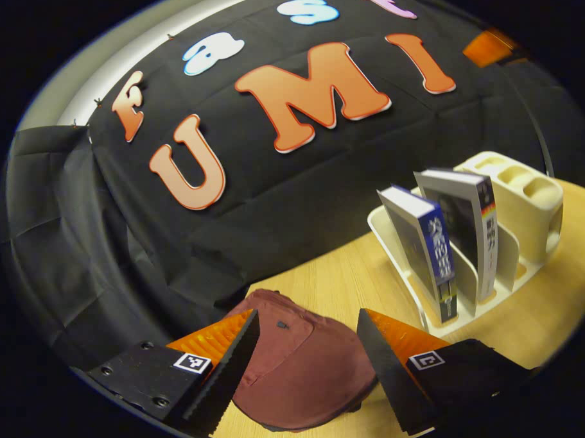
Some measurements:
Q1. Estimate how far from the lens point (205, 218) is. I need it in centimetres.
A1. I'd say 67.4 cm.

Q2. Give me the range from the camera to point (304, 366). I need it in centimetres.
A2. It's 27.1 cm away.

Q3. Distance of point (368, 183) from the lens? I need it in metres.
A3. Approximately 0.578 m.

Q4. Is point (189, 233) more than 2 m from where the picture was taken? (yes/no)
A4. no

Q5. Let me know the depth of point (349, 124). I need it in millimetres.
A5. Roughly 492 mm from the viewpoint.

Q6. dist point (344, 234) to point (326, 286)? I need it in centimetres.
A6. Roughly 22.0 cm.

